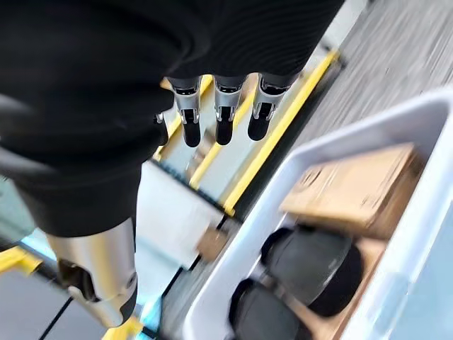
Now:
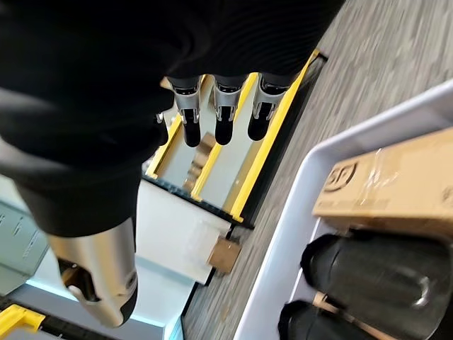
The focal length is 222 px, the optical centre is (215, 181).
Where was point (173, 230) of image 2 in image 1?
[167, 213]
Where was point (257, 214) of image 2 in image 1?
[249, 211]
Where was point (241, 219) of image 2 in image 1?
[233, 213]
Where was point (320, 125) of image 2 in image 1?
[324, 132]
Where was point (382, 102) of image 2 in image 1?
hidden
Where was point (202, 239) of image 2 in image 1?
[194, 226]
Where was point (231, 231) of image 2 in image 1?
[222, 223]
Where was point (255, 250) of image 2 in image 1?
hidden
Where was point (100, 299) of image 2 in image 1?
on the gripper
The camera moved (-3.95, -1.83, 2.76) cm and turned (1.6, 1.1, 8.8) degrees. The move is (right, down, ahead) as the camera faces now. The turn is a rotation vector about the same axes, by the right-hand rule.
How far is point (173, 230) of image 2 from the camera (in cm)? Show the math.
In image 1: (167, 213)
Lens distortion: small
Corrected for the turn = (167, 213) rotated by (-1.6, -1.1, -8.8) degrees = (168, 227)
Disparity in x = 168 − 173 = -5 px, too small to triangulate
Estimated depth ≈ 148.3 cm
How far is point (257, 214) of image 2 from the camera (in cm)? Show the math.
In image 1: (249, 211)
Lens distortion: small
Corrected for the turn = (249, 211) rotated by (-1.6, -1.1, -8.8) degrees = (249, 212)
Disparity in x = 249 − 257 = -8 px, too small to triangulate
Estimated depth ≈ 133.7 cm
